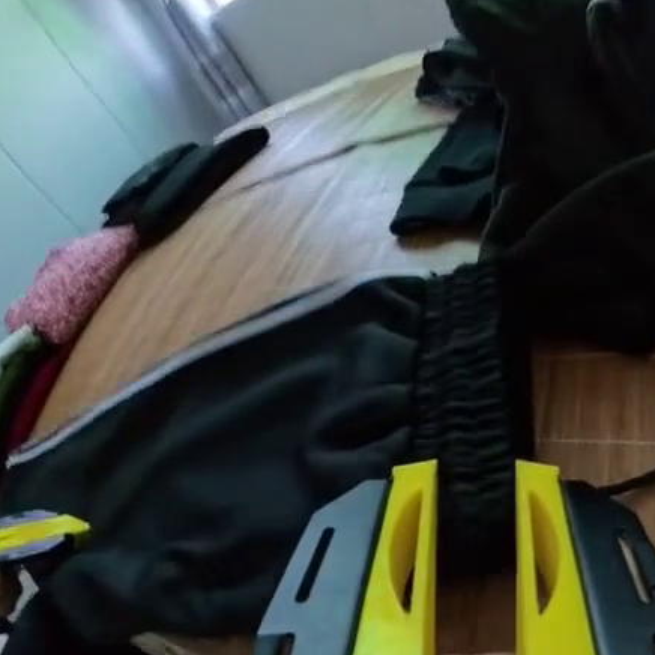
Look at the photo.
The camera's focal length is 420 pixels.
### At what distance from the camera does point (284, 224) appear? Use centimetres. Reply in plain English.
78.9 cm or so.

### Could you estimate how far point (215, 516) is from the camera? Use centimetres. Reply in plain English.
Approximately 34.8 cm.

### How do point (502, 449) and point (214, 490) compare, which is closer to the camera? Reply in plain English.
Point (502, 449) is nearer.

